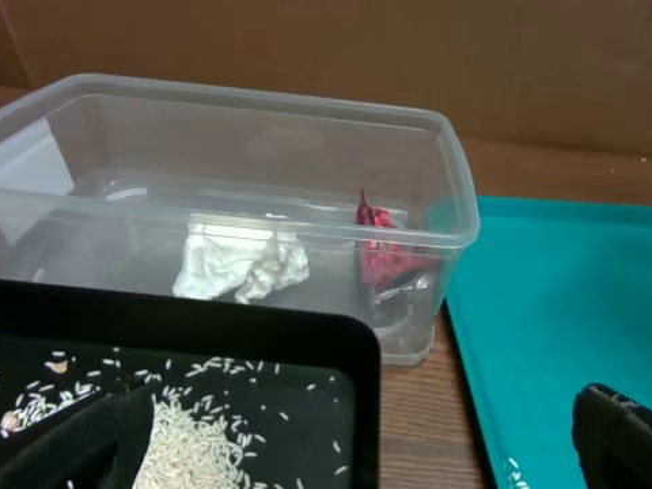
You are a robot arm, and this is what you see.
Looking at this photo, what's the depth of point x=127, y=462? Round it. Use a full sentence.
The camera is separated from point x=127, y=462 by 9 centimeters.
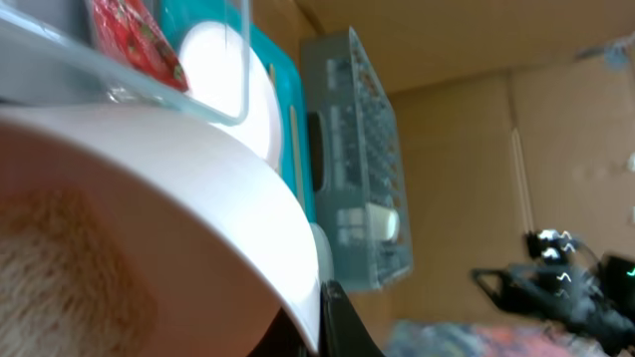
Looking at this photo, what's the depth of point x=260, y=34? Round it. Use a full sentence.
The camera is separated from point x=260, y=34 by 45 centimeters.
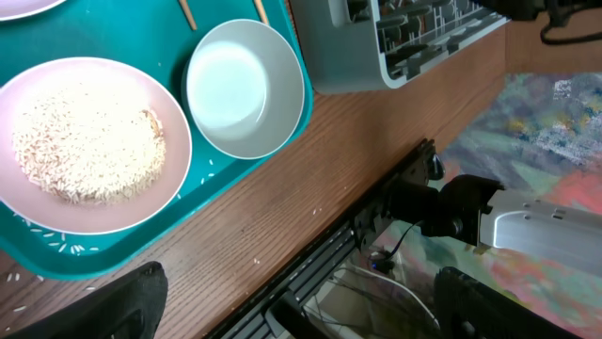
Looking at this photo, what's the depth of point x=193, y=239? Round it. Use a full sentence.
The camera is separated from point x=193, y=239 by 32 centimeters.
